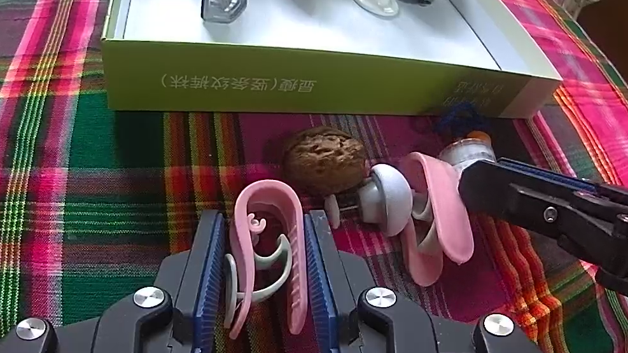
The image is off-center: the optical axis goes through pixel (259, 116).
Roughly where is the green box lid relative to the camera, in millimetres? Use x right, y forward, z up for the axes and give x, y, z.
(15, 153, 15)

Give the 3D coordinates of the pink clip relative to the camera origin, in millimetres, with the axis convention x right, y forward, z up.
(3, 118, -38)

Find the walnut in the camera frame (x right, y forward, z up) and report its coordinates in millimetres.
(21, 131, -13)

